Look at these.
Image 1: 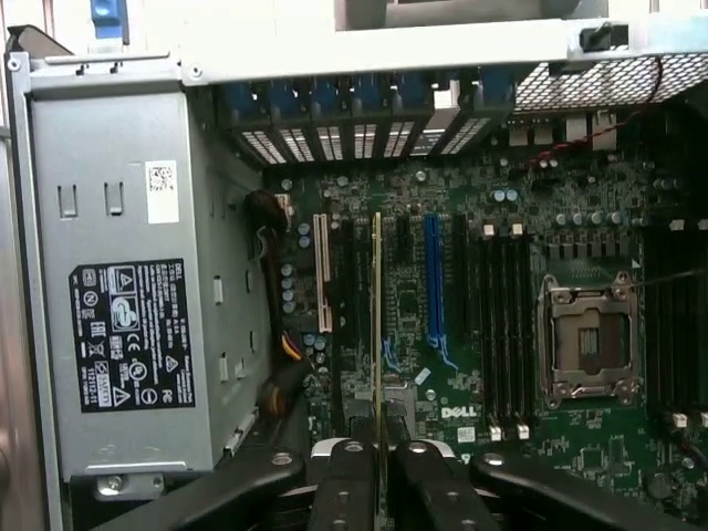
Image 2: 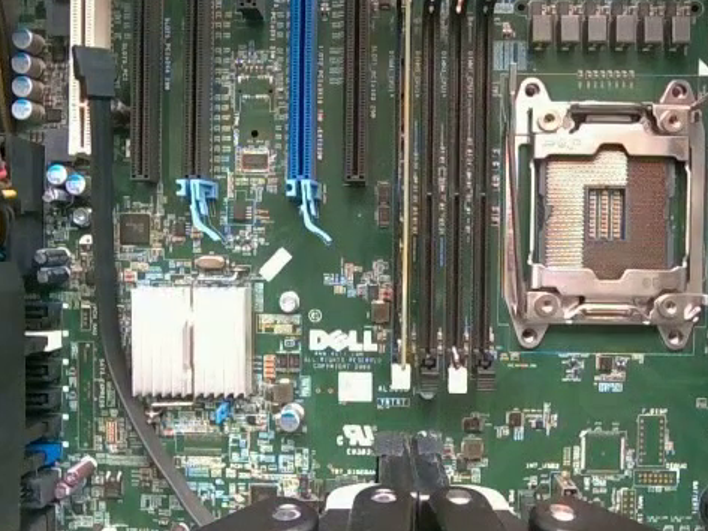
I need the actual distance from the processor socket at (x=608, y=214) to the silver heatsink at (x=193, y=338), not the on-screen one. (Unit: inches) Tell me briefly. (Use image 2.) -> Straight line: 6.5 in.
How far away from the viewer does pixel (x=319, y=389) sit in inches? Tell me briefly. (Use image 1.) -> It's about 13.1 in away.
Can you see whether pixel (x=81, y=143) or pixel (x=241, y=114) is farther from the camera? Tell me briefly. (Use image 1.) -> Looks like pixel (x=241, y=114).
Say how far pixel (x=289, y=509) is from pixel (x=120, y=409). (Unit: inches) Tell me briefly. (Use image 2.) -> I'd say 6.3 in.
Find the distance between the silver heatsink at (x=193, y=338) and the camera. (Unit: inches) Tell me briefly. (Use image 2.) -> The silver heatsink at (x=193, y=338) sits about 8.9 in away.
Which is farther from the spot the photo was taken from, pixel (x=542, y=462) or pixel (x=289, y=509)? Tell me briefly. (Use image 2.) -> Pixel (x=542, y=462) is more distant.
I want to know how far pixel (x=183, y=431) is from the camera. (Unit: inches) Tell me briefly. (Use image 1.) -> Approximately 7.4 in.
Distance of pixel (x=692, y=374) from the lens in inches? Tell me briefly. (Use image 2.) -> It's about 8.7 in away.
